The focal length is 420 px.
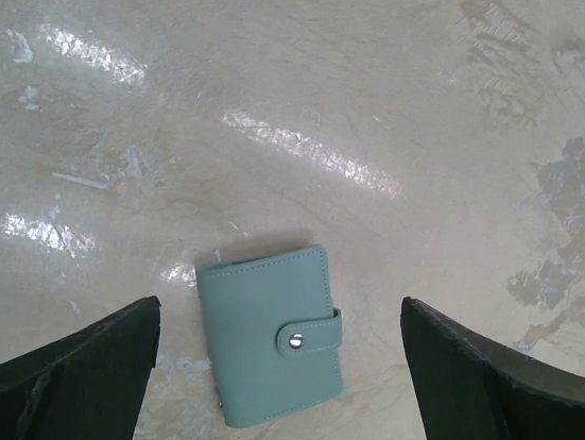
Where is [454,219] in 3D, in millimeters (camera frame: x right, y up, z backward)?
(111, 0, -279)

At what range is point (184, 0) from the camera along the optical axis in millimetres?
210

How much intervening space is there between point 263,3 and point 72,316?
197 mm

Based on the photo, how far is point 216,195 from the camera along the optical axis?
0.234 metres

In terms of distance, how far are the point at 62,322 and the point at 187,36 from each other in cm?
16.6

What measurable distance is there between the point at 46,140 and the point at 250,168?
0.335 ft

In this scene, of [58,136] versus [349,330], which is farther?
[349,330]

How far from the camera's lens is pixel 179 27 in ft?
0.694

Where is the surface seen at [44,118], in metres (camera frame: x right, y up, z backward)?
(-0.121, 0.049, -0.204)

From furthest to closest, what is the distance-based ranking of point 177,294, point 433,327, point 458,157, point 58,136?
point 458,157 > point 177,294 > point 58,136 > point 433,327

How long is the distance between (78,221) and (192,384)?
11.8 centimetres

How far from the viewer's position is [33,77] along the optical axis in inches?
7.85

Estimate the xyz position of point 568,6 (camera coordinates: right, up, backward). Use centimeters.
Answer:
(18.0, 13.9, -26.8)

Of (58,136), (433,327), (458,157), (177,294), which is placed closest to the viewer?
(433,327)

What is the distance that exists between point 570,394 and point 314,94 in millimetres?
203

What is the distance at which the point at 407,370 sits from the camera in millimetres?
296

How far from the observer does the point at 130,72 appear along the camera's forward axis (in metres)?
0.210

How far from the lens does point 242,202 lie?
0.782 ft

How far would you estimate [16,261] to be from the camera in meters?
0.213

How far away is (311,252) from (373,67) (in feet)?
0.372

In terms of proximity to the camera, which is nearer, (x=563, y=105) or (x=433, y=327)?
(x=433, y=327)

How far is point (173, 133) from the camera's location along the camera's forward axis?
22.1cm
